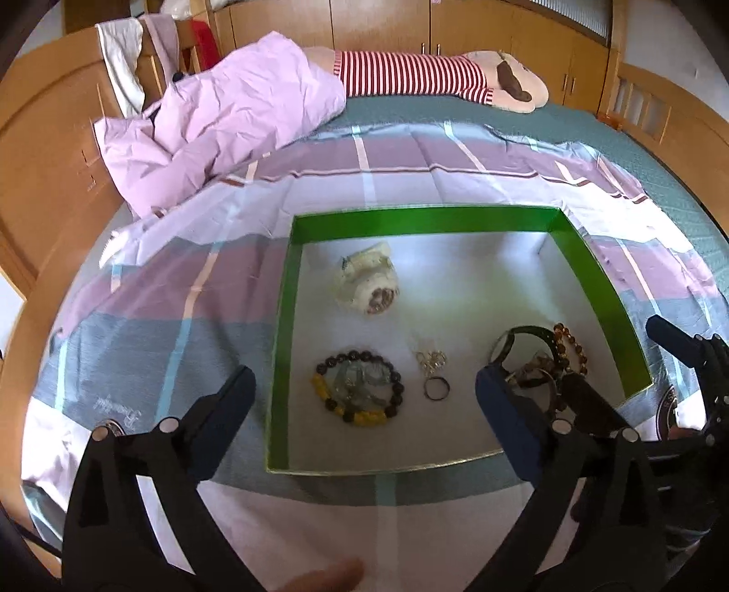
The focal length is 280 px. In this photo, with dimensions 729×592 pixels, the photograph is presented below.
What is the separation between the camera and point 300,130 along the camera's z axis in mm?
498

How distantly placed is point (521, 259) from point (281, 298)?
0.263m

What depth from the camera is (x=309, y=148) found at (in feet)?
1.584

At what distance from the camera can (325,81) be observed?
49.9 centimetres

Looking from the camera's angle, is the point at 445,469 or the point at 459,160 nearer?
the point at 445,469

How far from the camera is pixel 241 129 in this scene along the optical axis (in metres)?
0.430

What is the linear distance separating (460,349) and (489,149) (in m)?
0.453

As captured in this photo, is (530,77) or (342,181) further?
(530,77)

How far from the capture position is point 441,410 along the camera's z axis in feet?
0.658

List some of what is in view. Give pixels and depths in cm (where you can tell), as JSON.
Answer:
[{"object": "plaid sheet", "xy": [150, 328], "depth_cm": 25.5}, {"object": "dark ring", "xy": [437, 389]}, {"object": "amber bead bracelet", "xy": [568, 349]}, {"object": "white watch", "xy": [367, 284], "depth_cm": 22.8}, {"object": "black band", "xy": [523, 334]}, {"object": "green box", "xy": [424, 219], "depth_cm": 25.1}]

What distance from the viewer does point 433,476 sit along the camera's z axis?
0.169m

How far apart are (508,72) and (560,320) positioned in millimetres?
913

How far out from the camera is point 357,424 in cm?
19.6

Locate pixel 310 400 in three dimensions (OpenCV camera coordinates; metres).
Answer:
(-0.044, 0.088, 0.209)

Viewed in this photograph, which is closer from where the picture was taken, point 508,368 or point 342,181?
point 508,368

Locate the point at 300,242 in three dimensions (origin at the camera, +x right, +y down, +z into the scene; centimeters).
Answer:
(-5.9, -4.4, 24.9)

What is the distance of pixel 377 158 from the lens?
45.2 cm

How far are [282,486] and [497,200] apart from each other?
16.84 inches
